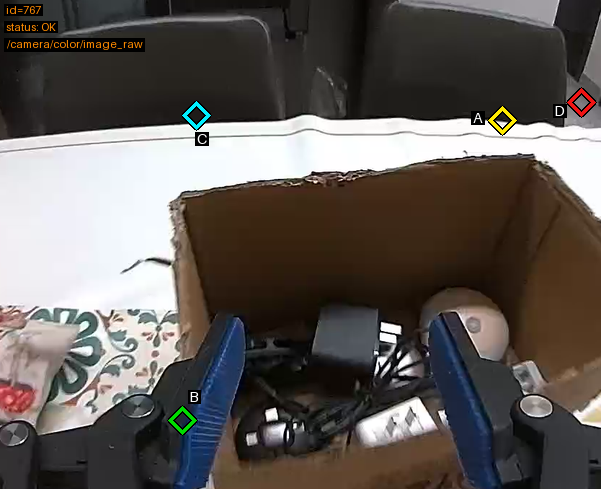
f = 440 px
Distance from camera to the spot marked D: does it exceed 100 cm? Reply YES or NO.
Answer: YES.
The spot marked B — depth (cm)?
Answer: 7.8
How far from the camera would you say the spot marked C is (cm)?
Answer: 60.4
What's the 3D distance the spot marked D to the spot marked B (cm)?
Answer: 291.3
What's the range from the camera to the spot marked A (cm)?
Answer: 71.9
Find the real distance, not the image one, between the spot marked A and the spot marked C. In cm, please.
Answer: 52.9
